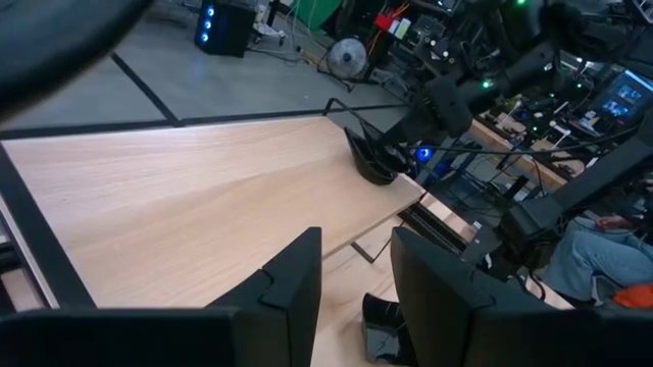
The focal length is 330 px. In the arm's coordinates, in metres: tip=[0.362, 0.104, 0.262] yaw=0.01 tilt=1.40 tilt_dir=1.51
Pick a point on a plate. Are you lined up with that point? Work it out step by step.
Plate: pixel (369, 161)
Where the gripper would land if lowered straight down: below the image
Offset right in the image ~ 0.082 m
Offset up in the image ~ 0.298 m
Image right, in the arm's axes = (cos(yaw), sin(yaw)) = (cos(0.01), sin(0.01)) = (1.000, 0.010)
Image up, in the arm's axes = (-sin(yaw), cos(yaw)) = (-0.010, 1.000)
Move = offset right * image right + offset up * image up = 0.082 * (1.000, 0.010) + 0.298 * (-0.010, 1.000) = (0.079, 0.299) m
Target = tip + move = (0.362, 0.104) + (0.079, 0.299) = (0.441, 0.403) m
Distance to move = sqrt(0.079**2 + 0.299**2) = 0.309 m
Lined up (within 0.02 m)? 0.309 >= 0.02, so no
